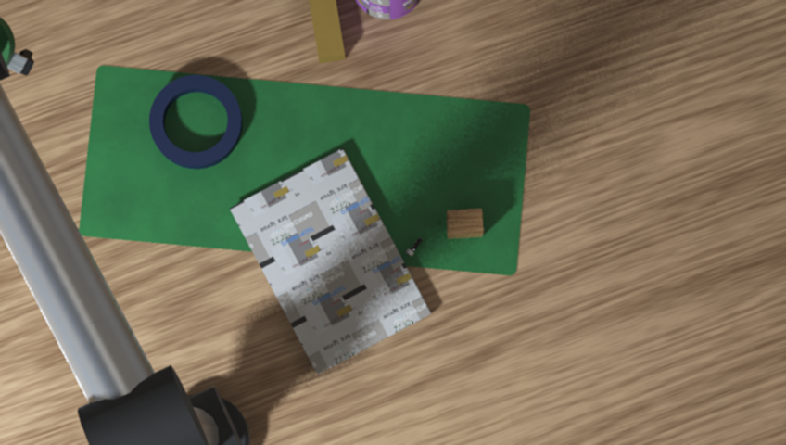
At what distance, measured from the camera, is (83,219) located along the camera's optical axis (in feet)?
8.891

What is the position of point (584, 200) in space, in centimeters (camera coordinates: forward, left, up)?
(271.4, -22.6, 2.6)

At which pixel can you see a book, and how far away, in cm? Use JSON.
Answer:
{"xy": [330, 260], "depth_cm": 268.8}

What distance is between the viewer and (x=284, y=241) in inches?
105.94

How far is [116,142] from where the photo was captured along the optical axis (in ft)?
8.928

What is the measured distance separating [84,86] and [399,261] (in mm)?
428

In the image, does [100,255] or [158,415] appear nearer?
[158,415]

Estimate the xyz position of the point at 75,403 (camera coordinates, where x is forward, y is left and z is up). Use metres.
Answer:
(2.685, 0.370, -0.211)

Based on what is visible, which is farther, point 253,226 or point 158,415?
point 253,226

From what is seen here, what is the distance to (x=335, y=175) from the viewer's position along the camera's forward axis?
8.859ft

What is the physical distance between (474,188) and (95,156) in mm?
449

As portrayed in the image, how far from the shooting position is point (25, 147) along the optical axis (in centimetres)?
206.2

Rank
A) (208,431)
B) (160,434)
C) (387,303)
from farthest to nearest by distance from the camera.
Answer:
1. (387,303)
2. (208,431)
3. (160,434)

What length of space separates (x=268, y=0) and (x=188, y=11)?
0.096 metres

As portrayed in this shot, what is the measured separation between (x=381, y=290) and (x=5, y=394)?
45.6 cm

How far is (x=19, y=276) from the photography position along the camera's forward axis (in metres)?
2.703

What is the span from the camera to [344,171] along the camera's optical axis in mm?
2701

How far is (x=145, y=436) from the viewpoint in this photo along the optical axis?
194.2 cm
